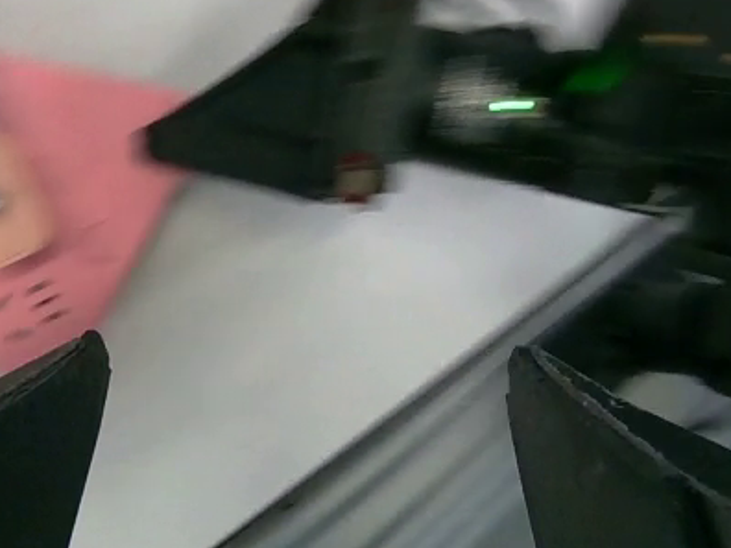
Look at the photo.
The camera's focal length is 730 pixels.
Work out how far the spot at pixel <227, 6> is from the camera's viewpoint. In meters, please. The spot at pixel <227, 6> sits about 0.361 meters away.
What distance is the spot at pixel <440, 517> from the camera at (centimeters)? The depth is 43.0 centimeters.
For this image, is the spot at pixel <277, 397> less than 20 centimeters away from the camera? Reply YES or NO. NO
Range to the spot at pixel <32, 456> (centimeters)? It's roughly 11.0 centimeters from the lens.
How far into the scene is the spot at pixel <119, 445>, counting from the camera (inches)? 12.6 inches, roughly.
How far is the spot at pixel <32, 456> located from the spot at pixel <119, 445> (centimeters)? Roughly 22.4 centimeters.
